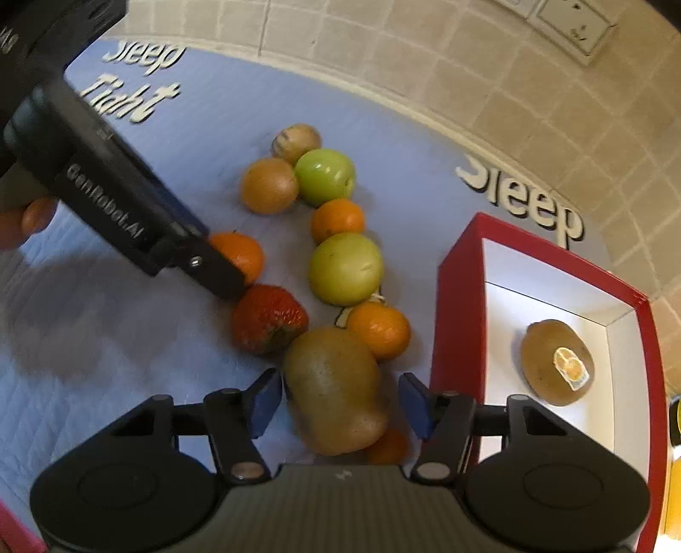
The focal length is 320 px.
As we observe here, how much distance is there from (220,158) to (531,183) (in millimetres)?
381

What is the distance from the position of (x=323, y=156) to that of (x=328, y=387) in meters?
0.179

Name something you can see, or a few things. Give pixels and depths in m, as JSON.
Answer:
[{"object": "red box", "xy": [458, 306], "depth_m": 0.199}, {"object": "brown kiwi", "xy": [336, 387], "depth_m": 0.127}]

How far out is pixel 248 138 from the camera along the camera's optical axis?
0.268 m

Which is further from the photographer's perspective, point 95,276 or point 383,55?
point 383,55

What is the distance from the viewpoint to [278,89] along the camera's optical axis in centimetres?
31.1

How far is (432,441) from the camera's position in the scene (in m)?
0.067

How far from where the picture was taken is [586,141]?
27.5 cm

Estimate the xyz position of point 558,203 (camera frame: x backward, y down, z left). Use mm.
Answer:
(-316, -120, -266)

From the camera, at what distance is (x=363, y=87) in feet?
1.113

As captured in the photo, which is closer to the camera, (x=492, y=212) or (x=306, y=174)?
(x=306, y=174)

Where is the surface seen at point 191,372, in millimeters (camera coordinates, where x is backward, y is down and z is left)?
(-173, 44, 93)

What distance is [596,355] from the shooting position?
24.8cm

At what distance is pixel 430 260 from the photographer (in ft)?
0.852

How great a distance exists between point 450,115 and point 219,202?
0.300 metres

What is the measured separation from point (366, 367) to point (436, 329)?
109mm

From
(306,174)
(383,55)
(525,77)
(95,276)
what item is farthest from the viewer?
(383,55)

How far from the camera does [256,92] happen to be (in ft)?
0.989
